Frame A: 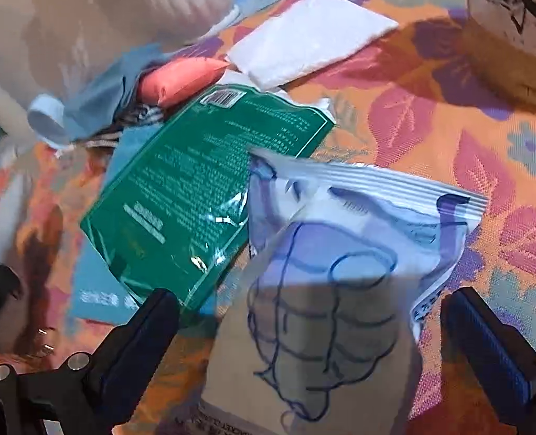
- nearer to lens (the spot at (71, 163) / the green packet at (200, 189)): The green packet at (200, 189)
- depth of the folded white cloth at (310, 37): 0.20 m
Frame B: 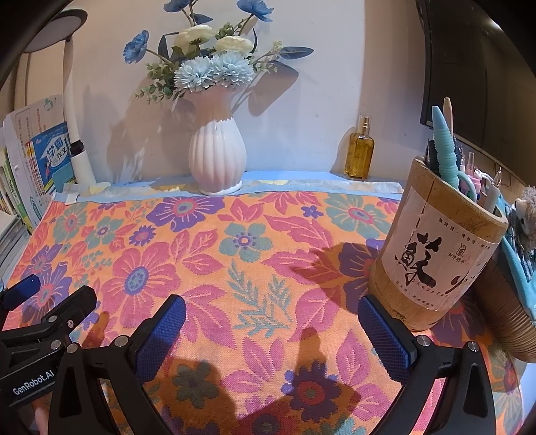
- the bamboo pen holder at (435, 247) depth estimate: 0.10 m
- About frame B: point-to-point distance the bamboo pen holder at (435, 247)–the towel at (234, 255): 0.18 m
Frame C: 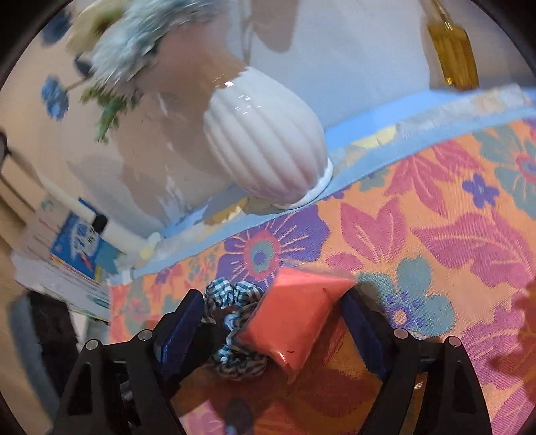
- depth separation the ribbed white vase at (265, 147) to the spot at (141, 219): 0.21 m
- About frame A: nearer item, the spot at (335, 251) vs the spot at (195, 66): The spot at (335, 251)
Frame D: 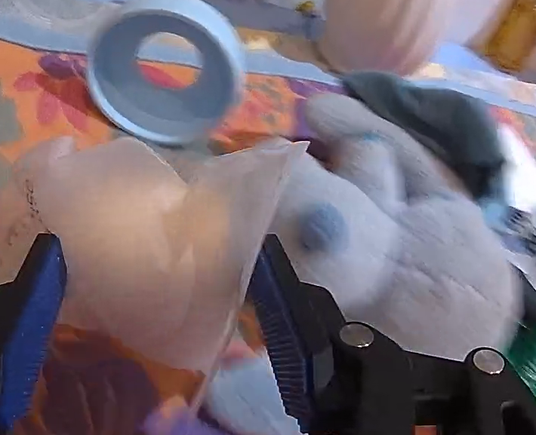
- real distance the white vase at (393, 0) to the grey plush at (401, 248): 0.18 m
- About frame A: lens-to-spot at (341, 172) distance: 0.11 m
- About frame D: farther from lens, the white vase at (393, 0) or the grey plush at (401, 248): The white vase
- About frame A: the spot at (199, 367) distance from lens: 0.13 m
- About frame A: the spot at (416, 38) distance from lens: 0.17 m
